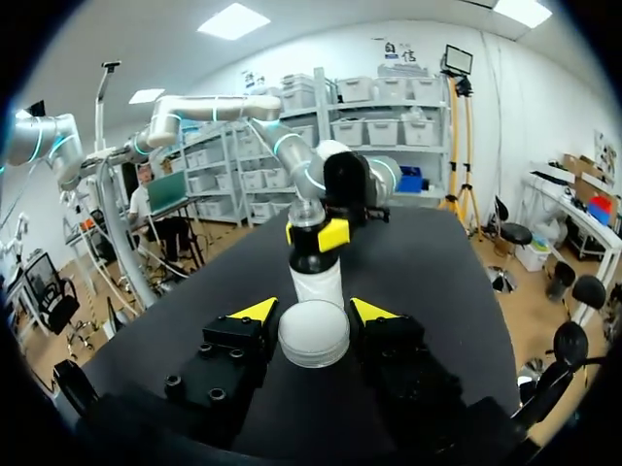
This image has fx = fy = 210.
* **lens-to-bottle at pixel <317, 267> distance:** 22.8 cm
* **distance from camera to the cap at pixel <315, 332>:** 8.4 cm
* **the surface at <189, 335> vs the surface at <209, 83> closest:** the surface at <189, 335>
* **nearer to lens (the surface at <348, 267> / the surface at <351, 124>):** the surface at <348, 267>
* **distance camera to the surface at <194, 79>:** 248.6 cm
